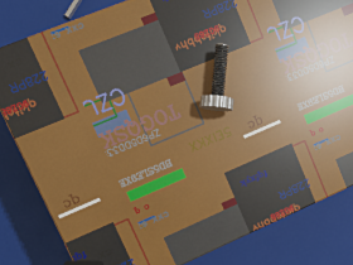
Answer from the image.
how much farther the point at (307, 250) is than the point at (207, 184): 6.2 cm
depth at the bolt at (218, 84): 19.7 cm
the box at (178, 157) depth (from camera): 20.3 cm
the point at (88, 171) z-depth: 20.1 cm
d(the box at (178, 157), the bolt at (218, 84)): 3.6 cm
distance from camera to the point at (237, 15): 20.9 cm
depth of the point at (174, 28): 20.8 cm
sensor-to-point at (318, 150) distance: 20.6 cm
